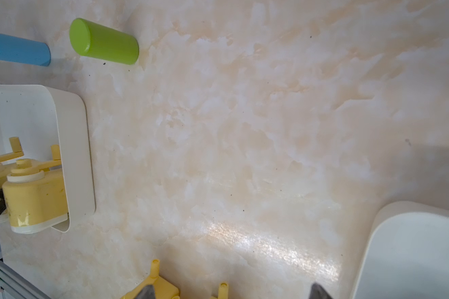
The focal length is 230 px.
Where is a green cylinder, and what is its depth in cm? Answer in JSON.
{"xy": [97, 41], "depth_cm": 21.2}
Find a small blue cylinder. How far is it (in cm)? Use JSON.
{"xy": [11, 49], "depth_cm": 28.4}
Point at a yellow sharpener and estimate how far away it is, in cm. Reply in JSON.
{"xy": [34, 187], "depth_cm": 27.5}
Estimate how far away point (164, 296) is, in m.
0.28
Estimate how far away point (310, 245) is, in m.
0.21
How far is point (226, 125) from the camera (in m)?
0.23
